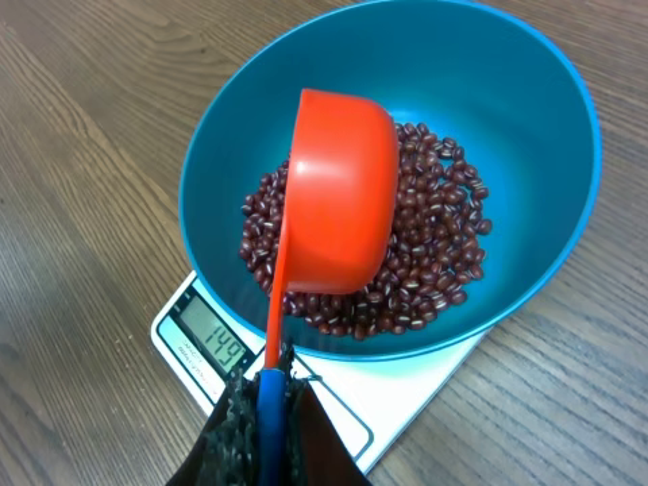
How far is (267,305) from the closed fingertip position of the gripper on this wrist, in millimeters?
110

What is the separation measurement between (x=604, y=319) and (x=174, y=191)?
0.29 m

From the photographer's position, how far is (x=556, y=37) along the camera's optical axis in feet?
1.00

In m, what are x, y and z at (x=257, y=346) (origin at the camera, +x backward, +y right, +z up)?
(-0.249, -0.039, -0.059)

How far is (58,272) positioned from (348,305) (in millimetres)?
259

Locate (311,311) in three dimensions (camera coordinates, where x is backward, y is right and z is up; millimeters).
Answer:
(-208, -6, -32)

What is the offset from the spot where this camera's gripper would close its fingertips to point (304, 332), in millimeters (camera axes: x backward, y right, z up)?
(-104, 0, -6)

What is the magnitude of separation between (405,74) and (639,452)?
20.9cm

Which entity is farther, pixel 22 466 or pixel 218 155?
pixel 22 466

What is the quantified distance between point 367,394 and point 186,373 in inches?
4.37

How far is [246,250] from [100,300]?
16.2 centimetres

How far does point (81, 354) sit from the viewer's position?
0.986ft

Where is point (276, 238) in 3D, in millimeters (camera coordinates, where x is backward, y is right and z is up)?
(-225, -25, 3)

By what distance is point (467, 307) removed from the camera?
7.86 inches

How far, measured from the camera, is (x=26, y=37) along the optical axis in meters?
0.49

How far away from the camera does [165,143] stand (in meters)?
0.36

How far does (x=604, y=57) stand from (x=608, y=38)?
0.01m

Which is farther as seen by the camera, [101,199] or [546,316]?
[101,199]

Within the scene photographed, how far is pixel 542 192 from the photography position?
0.630 feet

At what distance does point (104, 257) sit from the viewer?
12.94 inches

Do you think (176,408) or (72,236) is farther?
(72,236)

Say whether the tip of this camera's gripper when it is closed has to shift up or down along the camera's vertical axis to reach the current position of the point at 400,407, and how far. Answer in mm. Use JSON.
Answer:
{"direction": "down", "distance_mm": 45}

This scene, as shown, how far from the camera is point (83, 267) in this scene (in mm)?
330

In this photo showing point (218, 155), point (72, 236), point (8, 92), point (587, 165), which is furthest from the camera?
point (8, 92)

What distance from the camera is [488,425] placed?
0.741ft

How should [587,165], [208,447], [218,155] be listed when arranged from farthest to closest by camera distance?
[218,155] → [587,165] → [208,447]

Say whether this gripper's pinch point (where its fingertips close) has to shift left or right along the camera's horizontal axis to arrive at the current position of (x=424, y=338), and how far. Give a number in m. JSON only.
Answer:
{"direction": "right", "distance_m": 0.052}
